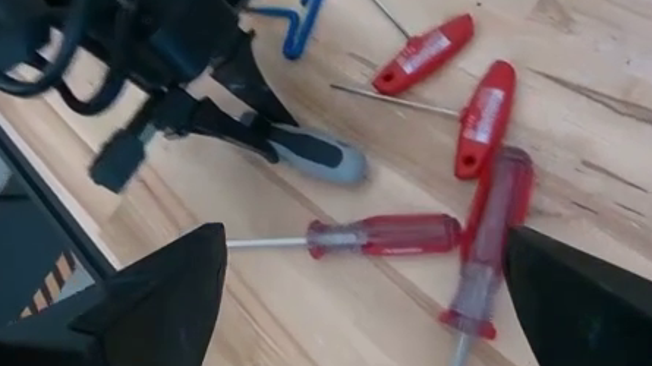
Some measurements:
How far from the camera would you say the point at [54, 125] is?
(1) 0.443 m
(2) 0.149 m
(3) 0.257 m
(4) 0.086 m
1
How far from the camera would you say the point at [544, 50] is?
(1) 0.154 m
(2) 0.295 m
(3) 0.568 m
2
How far from the camera would you say the point at [444, 90] is?
(1) 0.312 m
(2) 0.465 m
1
How far from the camera would you say the point at [8, 273] is?
(1) 0.650 m
(2) 0.988 m
(3) 1.502 m
(4) 2.285 m
3
